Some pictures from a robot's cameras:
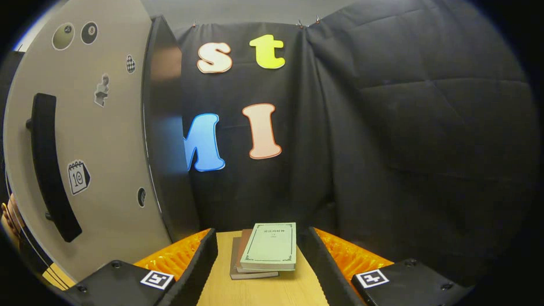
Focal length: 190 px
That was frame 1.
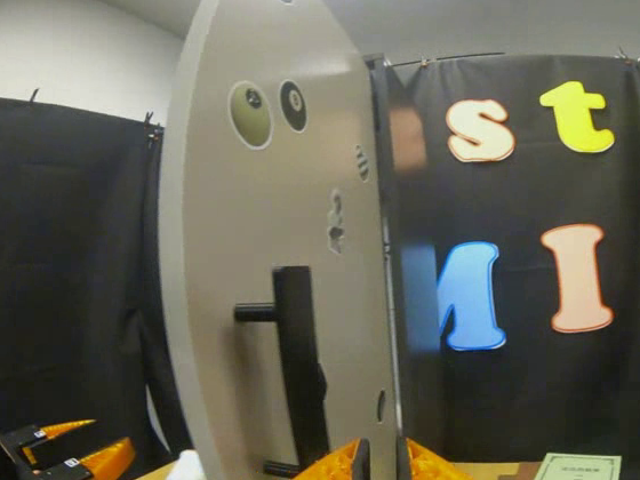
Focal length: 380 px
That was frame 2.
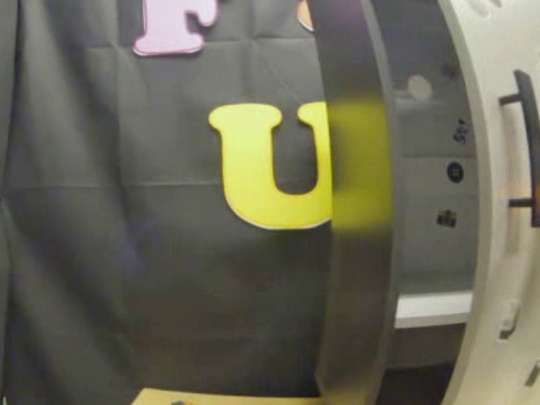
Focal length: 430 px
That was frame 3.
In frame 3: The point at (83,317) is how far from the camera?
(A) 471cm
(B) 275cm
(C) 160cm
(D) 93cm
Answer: D
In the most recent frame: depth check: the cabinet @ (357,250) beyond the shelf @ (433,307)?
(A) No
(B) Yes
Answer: B
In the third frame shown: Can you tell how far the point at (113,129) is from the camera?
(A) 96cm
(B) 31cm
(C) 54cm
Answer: A
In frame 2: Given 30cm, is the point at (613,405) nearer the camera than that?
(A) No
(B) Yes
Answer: A
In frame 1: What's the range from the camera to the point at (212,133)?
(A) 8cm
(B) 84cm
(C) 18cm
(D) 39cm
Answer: B
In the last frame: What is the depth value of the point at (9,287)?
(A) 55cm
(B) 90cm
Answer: B
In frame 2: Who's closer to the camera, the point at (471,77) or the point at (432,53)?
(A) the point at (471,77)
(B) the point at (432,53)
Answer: A
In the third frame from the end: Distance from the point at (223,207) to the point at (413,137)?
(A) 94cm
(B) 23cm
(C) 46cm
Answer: A
